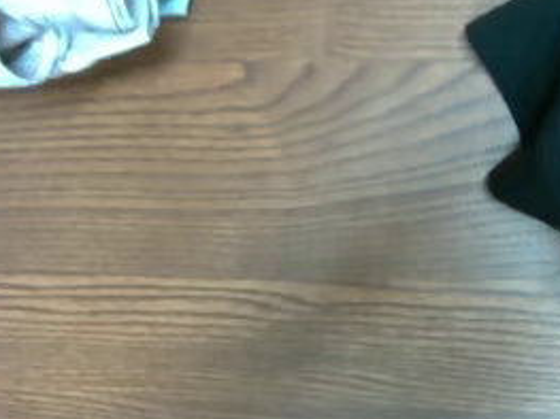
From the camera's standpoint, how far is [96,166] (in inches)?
17.14

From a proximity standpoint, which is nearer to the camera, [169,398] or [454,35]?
[454,35]

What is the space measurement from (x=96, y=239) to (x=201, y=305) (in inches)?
2.91

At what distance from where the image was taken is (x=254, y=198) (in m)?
0.406

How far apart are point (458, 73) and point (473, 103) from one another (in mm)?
18

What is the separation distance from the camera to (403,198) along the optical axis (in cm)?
38.0

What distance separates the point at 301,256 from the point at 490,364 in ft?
0.402

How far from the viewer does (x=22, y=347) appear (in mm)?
448

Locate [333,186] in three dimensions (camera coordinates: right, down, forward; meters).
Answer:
(0.031, -0.013, 0.393)

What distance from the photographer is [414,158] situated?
14.93 inches

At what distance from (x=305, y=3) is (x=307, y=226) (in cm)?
12.4

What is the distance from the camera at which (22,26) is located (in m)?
0.350

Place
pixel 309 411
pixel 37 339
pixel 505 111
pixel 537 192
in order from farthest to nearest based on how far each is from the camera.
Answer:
pixel 37 339, pixel 309 411, pixel 505 111, pixel 537 192

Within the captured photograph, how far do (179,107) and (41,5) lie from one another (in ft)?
0.327

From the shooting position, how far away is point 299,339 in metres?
0.396

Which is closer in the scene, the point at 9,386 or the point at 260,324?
the point at 260,324

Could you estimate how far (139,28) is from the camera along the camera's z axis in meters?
0.357

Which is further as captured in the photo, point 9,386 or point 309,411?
point 9,386

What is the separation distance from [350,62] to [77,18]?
0.449 feet

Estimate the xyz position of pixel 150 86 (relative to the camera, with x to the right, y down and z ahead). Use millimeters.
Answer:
(-71, -70, 426)

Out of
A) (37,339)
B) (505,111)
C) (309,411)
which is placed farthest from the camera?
(37,339)

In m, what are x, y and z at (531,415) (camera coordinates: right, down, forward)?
(0.137, 0.113, 0.356)

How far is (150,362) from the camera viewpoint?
0.423 meters
